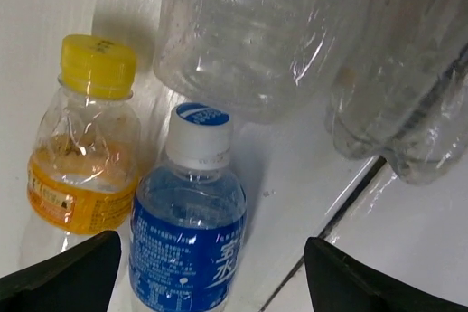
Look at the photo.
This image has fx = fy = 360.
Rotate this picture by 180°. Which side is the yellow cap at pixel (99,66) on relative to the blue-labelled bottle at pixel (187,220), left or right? right
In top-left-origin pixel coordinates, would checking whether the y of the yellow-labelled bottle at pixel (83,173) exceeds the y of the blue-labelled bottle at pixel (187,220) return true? no
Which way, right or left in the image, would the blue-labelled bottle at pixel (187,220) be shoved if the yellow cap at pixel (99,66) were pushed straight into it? right
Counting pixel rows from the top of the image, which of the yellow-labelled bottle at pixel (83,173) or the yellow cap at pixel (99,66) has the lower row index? the yellow cap
